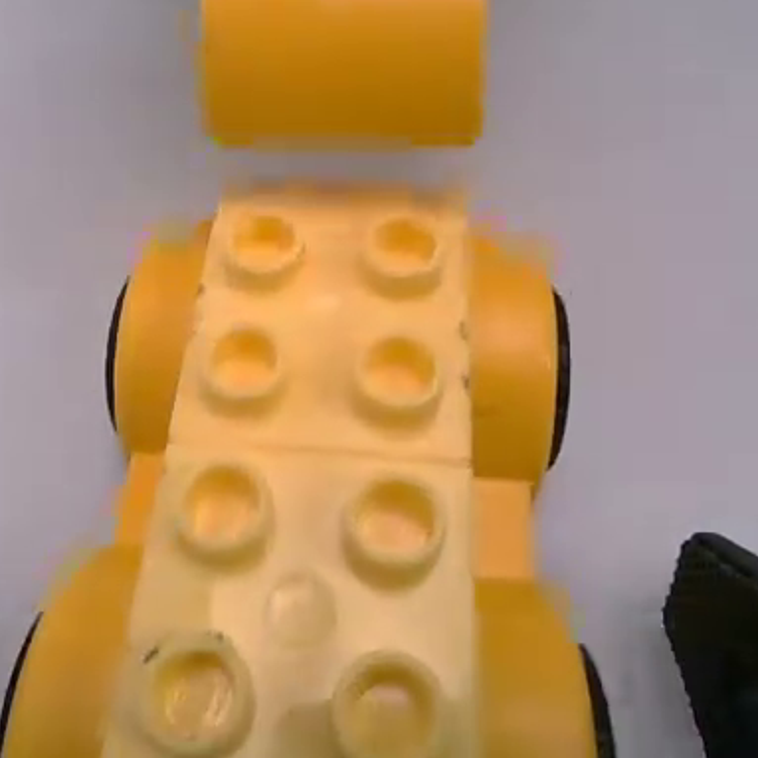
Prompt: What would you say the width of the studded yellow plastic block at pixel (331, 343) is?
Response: Approximately 3.1 centimeters.

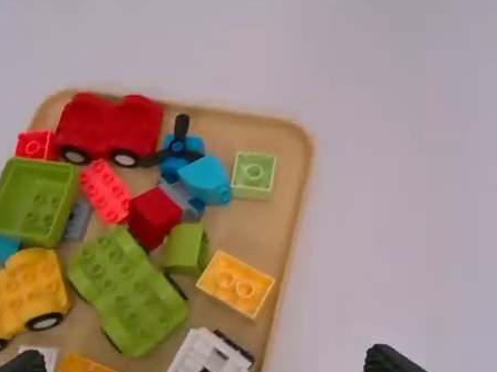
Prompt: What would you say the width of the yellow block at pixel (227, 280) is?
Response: Approximately 3.2 centimeters.

